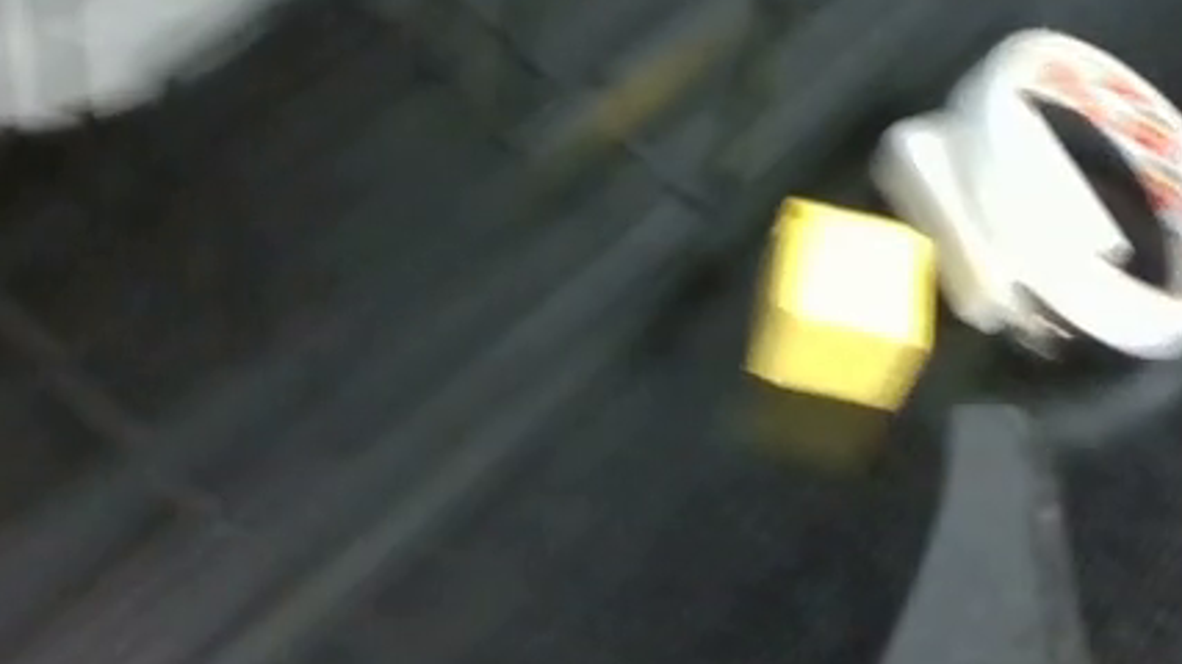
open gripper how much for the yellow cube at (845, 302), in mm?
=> About 53 mm
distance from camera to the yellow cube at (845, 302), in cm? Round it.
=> About 46 cm
